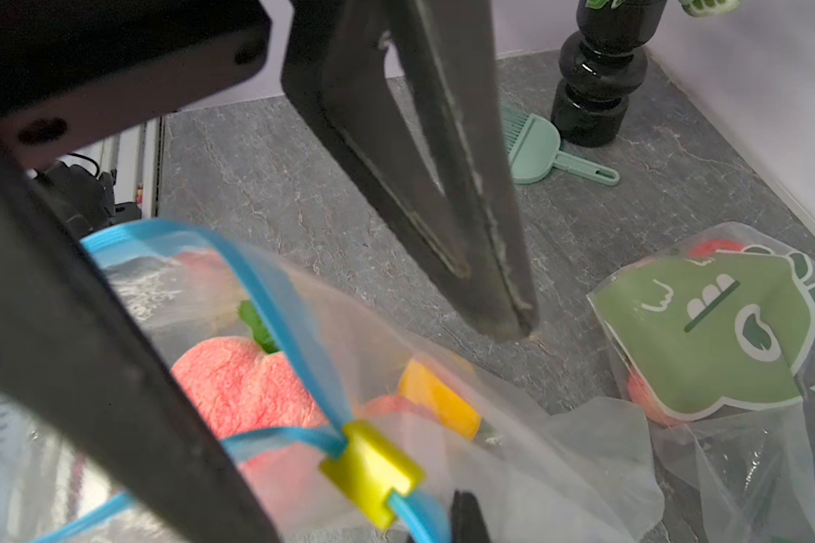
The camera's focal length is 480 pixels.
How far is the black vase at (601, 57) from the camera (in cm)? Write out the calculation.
Physical size ≈ 10.0 cm
Opposite edges: (561, 46), (645, 71)
Apparent size = sqrt((645 - 561)^2 + (71 - 46)^2) = 88 px
Distance = focal length * physical size / apparent size = 480 * 10.0 / 88 = 54.5 cm
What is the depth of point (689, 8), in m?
0.448
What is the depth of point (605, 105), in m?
0.584
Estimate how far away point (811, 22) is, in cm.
53.9
